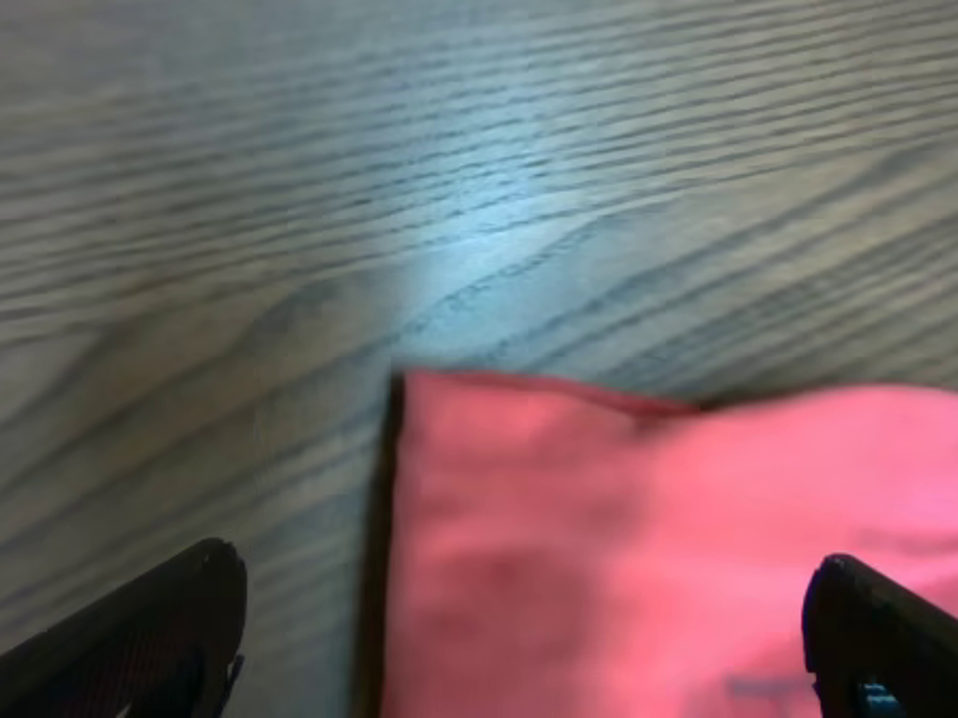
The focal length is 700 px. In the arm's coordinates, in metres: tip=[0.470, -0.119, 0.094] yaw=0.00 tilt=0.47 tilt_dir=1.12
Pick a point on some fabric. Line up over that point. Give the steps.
Fabric: pixel (621, 523)
Going straight down, the gripper lands at: (451, 447)
Gap right in the picture ≈ 0.045 m
Gap up in the picture ≈ -0.021 m
Picture right, in the arm's axes = (cos(yaw), sin(yaw)) = (cos(0.00), sin(0.00)) = (1.000, 0.000)
Picture up, in the arm's axes = (-sin(yaw), cos(yaw)) = (0.000, 1.000)
Move = gap right · picture right + gap up · picture up = 0.045 · (1.000, 0.000) + (-0.021) · (0.000, 1.000) = (0.045, -0.021) m
Goal = tip + move = (0.470, -0.119) + (0.045, -0.021) = (0.515, -0.140) m
Length of the move = √(0.045² + (-0.021)²) = 0.050 m
Already lined up (within 0.02 m)? 0.050 ≥ 0.02, so no
